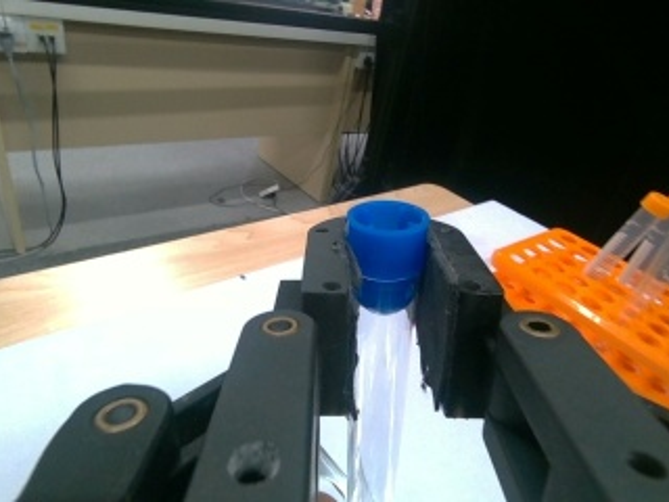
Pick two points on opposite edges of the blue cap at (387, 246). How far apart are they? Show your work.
True size ≈ 2.7 cm
Endpoints: (387, 201), (387, 312)
Size in the image = 312 − 201 = 111 px
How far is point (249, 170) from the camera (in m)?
2.152
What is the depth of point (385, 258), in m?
0.097
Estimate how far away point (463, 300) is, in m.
0.078
